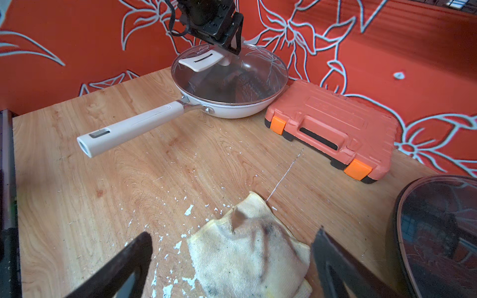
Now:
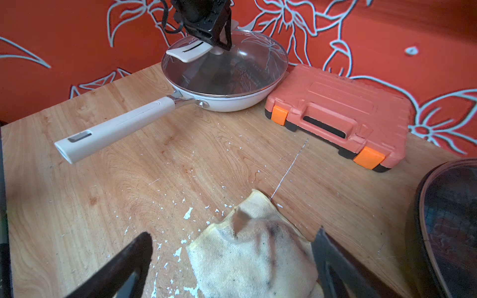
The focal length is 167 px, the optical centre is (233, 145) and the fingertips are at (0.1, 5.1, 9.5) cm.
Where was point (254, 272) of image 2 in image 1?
[248, 266]
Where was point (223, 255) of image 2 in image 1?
[221, 249]
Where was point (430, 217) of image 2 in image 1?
[412, 228]
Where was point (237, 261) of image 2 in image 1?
[233, 255]
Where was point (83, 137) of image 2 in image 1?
[102, 134]
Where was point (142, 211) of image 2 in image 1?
[146, 206]
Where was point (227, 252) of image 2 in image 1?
[224, 247]
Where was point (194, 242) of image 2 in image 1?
[194, 235]
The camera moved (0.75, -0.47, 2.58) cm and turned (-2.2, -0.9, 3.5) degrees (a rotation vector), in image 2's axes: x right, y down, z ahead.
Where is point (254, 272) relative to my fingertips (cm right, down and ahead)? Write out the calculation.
Match in image 1: (248, 266)
Lens distortion: small
Corrected for the turn = (248, 266) rotated by (2.2, 0.9, -3.5) degrees = (257, 256)
Shift in y = 256 - 272 = -16 px
Pixels from centre = 256 - 145 = 111 px
Depth = (focal length · move down - pixels from centre · move ahead) / shift = (167 · (-0.47) - 111 · 2.58) / (-16) = (-78.49 - 286.38) / (-16) = -364.87 / (-16) = 22.8 cm
Right of the camera ≈ 2.9 cm
Down from the camera ≈ 16.2 cm
Offset = (right, down, depth) - fingertips = (2.9, 16.2, 22.8) - (0.1, 5.1, 9.5) = (2.8, 11.1, 13.3) cm
Between the fingers? no
